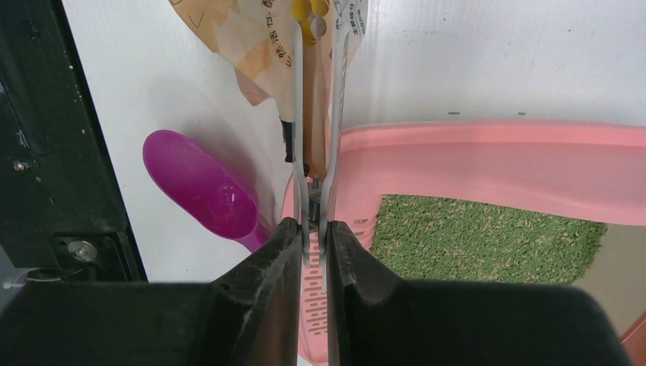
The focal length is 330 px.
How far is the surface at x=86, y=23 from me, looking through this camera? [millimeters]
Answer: About 257mm.
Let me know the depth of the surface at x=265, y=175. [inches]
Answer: About 12.9in.
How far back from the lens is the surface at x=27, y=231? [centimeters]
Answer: About 35.0cm.
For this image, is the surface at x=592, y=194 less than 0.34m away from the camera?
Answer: Yep.
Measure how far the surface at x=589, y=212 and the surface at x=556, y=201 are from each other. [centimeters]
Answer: About 1.8cm.
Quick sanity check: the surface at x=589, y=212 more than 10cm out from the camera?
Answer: Yep.
